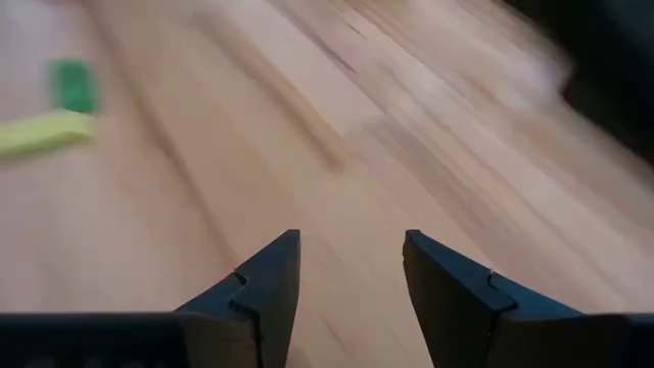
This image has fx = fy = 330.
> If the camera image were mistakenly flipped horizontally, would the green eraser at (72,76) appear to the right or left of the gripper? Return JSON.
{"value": "right"}
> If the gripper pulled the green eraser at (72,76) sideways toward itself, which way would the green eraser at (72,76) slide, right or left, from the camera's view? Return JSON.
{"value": "right"}
